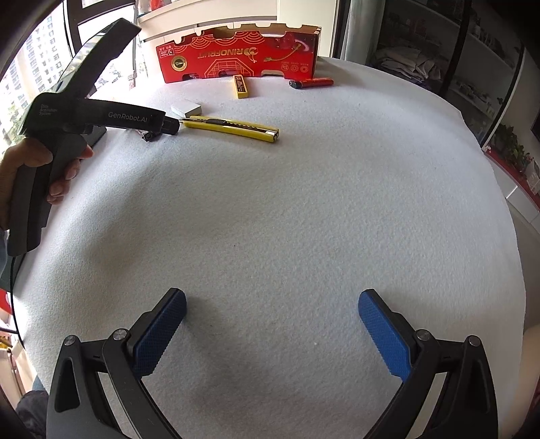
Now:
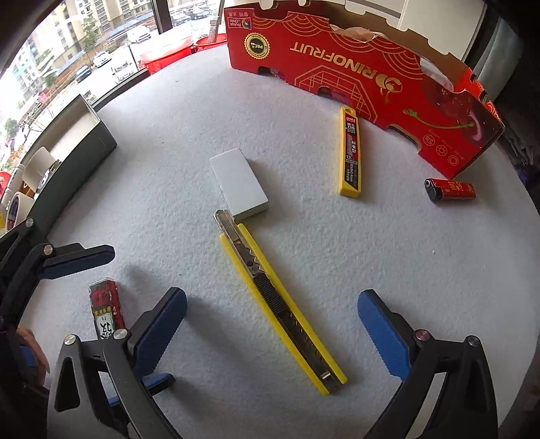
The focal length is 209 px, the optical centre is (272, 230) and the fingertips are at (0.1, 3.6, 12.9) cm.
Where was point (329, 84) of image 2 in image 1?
[223, 67]
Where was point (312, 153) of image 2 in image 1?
[220, 93]
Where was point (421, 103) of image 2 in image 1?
[270, 51]
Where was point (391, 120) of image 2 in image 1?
[261, 69]
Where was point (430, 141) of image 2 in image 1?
[286, 67]
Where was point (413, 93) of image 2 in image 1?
[264, 49]
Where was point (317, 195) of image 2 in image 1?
[226, 101]
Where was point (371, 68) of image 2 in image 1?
[239, 48]
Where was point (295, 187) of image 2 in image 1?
[215, 103]
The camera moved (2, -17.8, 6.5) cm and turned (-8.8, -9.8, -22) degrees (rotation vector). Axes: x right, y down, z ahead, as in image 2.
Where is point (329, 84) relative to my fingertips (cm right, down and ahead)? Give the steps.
In image 1: (223, 67)
Lens distortion: too large to triangulate
Estimated depth ~ 15.7 cm
Right of the camera ~ 5.5 cm
Down from the camera ~ -13.9 cm
From the fingertips = (right, down, depth) - fingertips = (5.5, -13.9, 15.7) - (0.1, 3.6, 12.9) = (5.4, -17.5, 2.8) cm
Would the fingertips close on that exact spot? no
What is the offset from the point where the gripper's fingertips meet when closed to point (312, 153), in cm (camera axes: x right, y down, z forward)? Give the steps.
In image 1: (220, 93)
Lens distortion: too large to triangulate
Estimated depth ~ 14.8 cm
Right of the camera ~ 3.0 cm
Down from the camera ~ -5.8 cm
From the fingertips = (right, down, depth) - fingertips = (3.0, -5.8, 14.8) - (0.1, 3.6, 12.9) = (2.9, -9.4, 1.9) cm
Would the fingertips close on that exact spot? no
